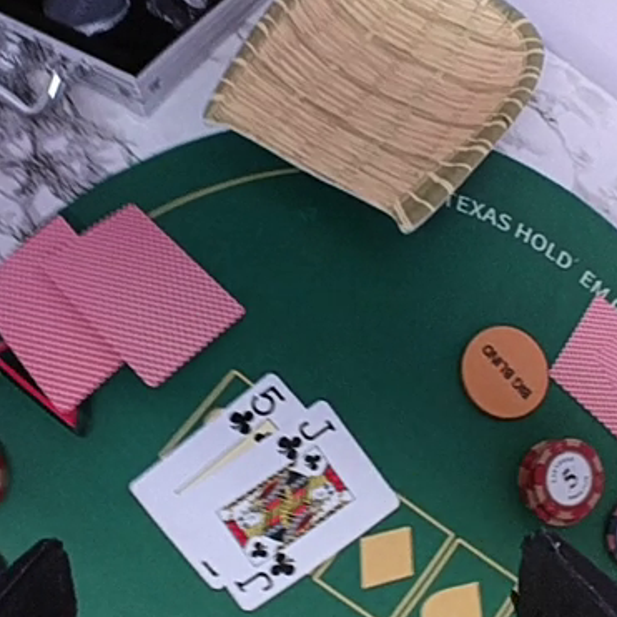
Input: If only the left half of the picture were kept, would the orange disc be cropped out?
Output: Yes.
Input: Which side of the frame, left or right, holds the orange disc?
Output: Right.
